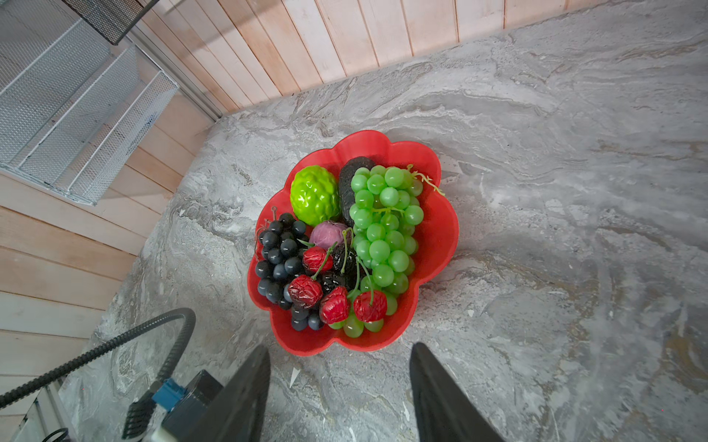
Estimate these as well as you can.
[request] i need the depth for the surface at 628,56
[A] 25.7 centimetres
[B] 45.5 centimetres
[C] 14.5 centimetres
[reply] A
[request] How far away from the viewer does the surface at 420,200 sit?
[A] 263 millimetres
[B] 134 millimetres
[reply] A
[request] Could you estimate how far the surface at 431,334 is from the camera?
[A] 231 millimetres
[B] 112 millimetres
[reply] A
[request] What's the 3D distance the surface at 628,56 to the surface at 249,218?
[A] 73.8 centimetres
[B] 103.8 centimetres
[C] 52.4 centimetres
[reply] C
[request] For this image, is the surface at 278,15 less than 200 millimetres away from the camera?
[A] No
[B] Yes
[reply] A
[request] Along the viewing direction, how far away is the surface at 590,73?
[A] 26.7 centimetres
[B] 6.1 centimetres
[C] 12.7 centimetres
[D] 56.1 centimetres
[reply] A
